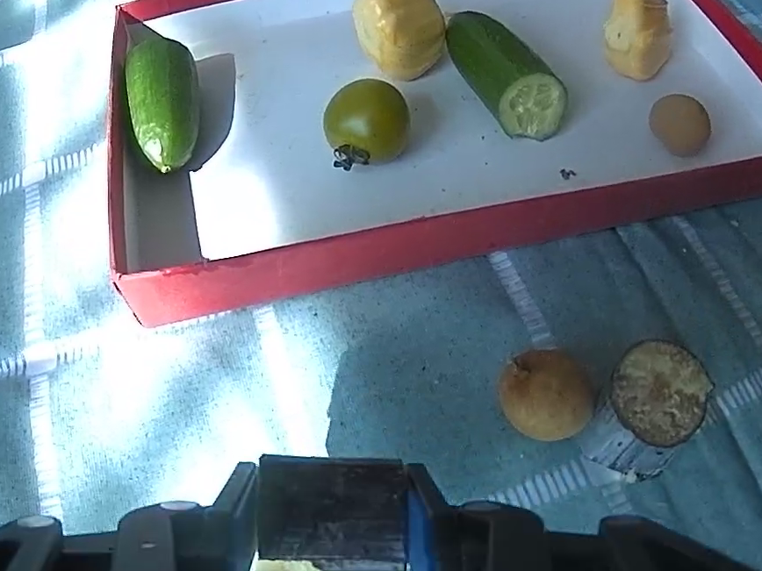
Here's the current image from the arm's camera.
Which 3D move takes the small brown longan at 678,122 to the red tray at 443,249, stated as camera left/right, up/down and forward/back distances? Left 11.2cm, then down 6.2cm, then back 2.0cm
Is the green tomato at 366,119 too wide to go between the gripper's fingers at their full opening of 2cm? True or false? True
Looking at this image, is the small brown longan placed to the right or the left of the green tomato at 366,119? Right
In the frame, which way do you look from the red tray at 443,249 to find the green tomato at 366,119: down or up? Up
